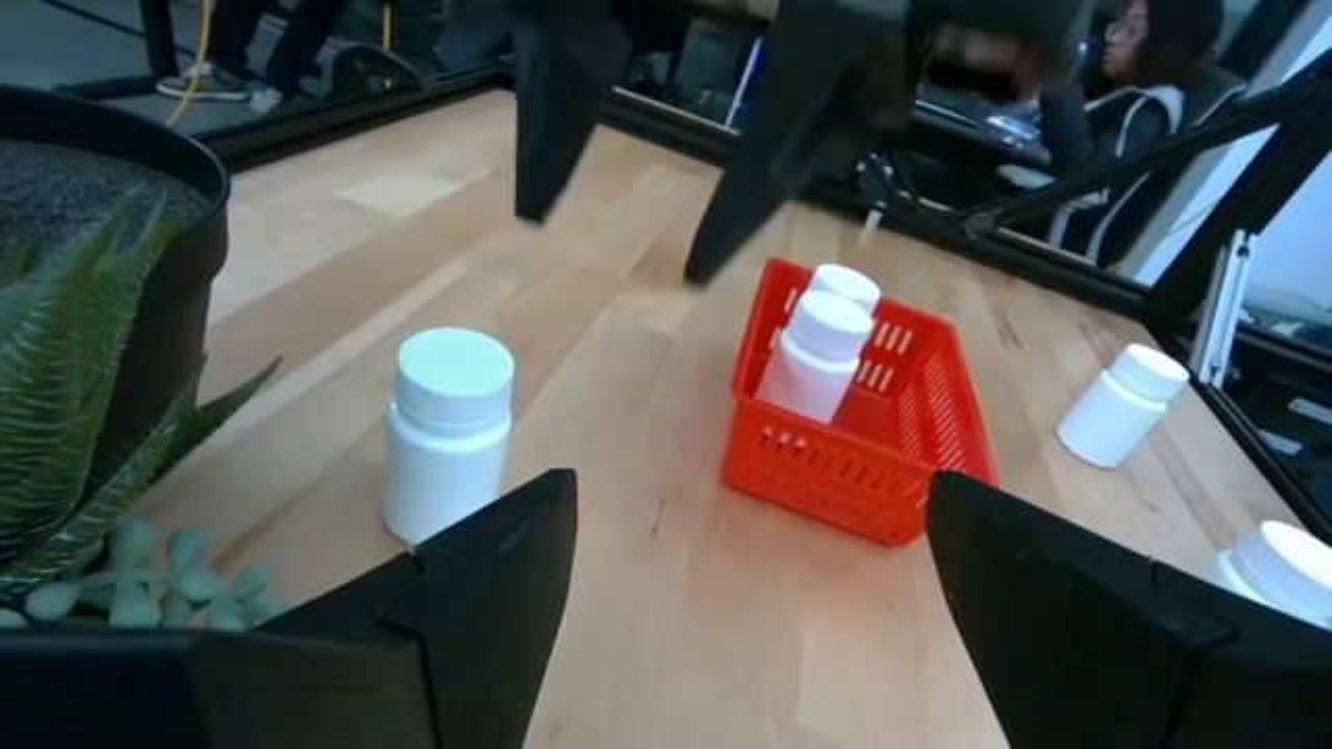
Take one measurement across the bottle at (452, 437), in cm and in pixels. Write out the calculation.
Real span ≈ 3.9 cm
Edges: (389, 434), (509, 440)
Span in the image = √((509 − 389)² + (440 − 434)²) = 120 px
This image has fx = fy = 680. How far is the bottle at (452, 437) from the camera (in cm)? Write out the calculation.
Depth = focal length × real span ÷ span in the image = 680 × 3.9 ÷ 120 = 22.1 cm
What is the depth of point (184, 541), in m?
0.148
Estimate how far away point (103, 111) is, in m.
0.224
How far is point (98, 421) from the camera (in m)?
0.130
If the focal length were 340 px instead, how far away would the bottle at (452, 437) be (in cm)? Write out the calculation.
Depth = focal length × real span ÷ span in the image = 340 × 3.9 ÷ 120 = 11.1 cm
